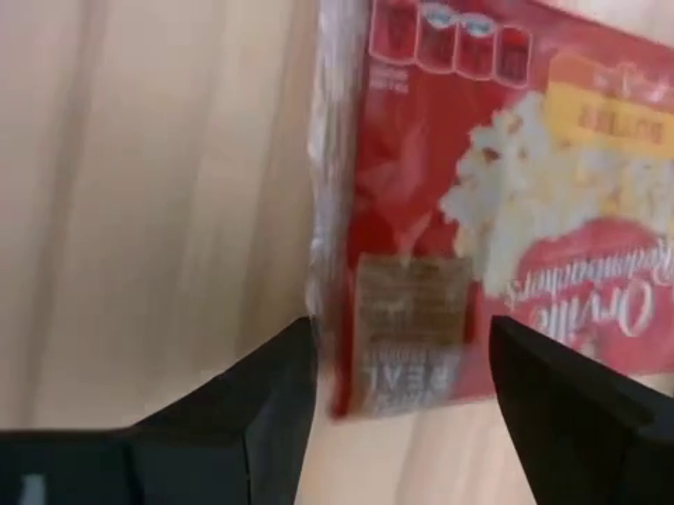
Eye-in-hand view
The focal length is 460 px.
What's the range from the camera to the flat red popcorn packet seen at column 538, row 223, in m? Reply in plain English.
Seen from the camera, the flat red popcorn packet seen at column 538, row 223 lies at a depth of 0.120 m.
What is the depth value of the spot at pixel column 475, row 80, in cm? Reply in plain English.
The spot at pixel column 475, row 80 has a depth from the camera of 10.7 cm.
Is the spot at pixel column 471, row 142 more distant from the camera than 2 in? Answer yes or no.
yes
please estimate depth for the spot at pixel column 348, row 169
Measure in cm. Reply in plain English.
The spot at pixel column 348, row 169 lies at roughly 10.2 cm from the camera.
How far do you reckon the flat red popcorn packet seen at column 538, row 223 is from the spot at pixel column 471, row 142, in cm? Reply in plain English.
The flat red popcorn packet seen at column 538, row 223 and the spot at pixel column 471, row 142 sit about 3.1 cm from each other.
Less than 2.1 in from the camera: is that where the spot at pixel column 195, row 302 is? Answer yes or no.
no
